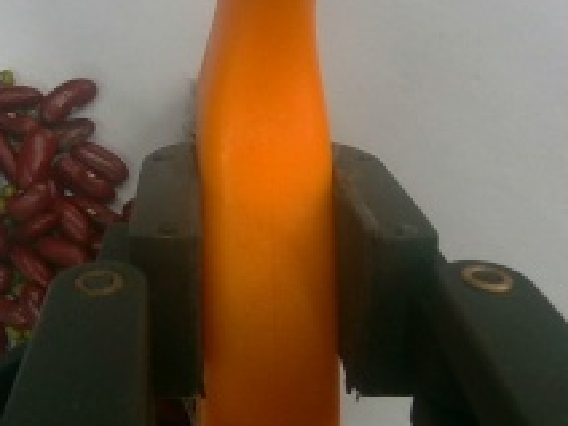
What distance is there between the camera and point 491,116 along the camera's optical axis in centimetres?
18.7

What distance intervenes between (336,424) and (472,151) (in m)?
0.116

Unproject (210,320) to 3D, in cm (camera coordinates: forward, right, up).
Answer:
(8.7, -1.1, -1.6)

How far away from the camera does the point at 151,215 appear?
3.15 inches

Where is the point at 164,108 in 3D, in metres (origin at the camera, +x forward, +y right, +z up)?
(0.161, -0.034, 0.030)

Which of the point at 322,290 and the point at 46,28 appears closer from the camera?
the point at 322,290

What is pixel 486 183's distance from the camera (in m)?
0.184

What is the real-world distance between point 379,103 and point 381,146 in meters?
0.013

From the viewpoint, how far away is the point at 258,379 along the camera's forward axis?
8.5cm

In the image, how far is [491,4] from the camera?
19.1cm

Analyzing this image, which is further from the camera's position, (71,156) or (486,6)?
(486,6)

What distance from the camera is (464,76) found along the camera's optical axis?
0.610 feet

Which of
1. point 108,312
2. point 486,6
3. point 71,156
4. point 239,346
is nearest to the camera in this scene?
point 108,312

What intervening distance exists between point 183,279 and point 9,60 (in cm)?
11.1

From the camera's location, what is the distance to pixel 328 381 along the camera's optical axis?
0.292 ft

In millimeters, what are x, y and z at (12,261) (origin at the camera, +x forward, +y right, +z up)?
(145, -71, -13)

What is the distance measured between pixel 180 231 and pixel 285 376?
2.7 cm

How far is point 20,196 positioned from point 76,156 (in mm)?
18

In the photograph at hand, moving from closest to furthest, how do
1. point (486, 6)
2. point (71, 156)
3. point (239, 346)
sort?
point (239, 346)
point (71, 156)
point (486, 6)

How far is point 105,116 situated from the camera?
0.515 ft

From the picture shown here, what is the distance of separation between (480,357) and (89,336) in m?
0.041

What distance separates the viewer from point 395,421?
169 mm

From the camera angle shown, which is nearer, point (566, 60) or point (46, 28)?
point (46, 28)
